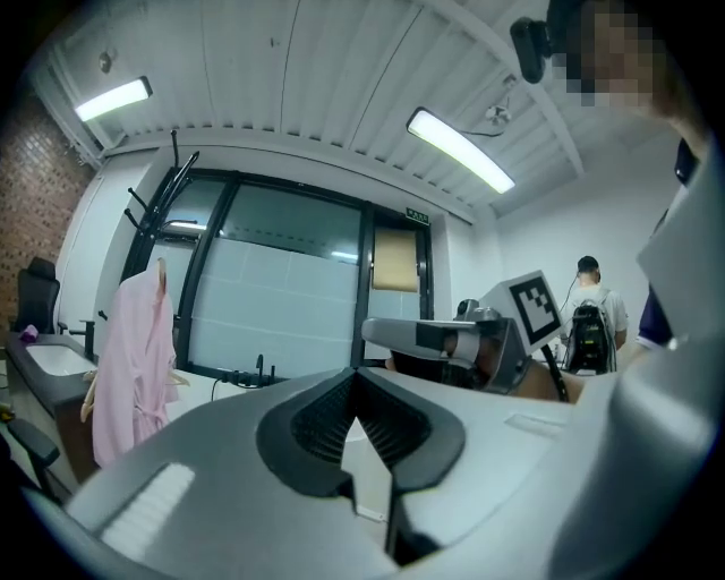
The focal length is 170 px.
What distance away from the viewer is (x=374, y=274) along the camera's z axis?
6.355ft

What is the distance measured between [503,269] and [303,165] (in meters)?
2.673

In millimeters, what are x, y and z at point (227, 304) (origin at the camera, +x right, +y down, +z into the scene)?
(-1183, 157, 1316)

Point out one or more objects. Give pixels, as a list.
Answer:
- robe (127,363)

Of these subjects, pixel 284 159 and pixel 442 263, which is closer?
pixel 284 159

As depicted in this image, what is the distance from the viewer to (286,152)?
1362mm

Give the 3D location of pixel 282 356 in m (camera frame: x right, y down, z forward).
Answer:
(-0.687, 0.630, 1.410)

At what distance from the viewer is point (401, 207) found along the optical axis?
2.054m

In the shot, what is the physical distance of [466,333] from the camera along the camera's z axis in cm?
12.5

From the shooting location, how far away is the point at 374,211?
198.0 cm

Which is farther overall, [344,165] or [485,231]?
[485,231]

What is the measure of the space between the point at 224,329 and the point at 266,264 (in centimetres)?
70.9

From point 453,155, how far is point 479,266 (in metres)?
1.525

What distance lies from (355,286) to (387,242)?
0.739m

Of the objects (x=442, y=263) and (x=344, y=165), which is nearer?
(x=344, y=165)

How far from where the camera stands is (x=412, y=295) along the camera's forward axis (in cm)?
204.9

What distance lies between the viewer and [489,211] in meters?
1.961

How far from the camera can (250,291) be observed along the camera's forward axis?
141.4 cm
